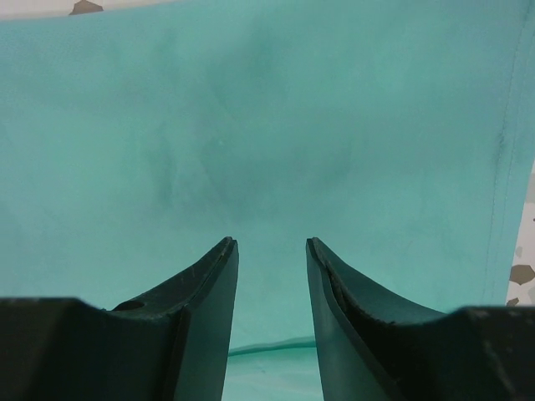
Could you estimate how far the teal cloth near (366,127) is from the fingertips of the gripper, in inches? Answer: roughly 3.4 in
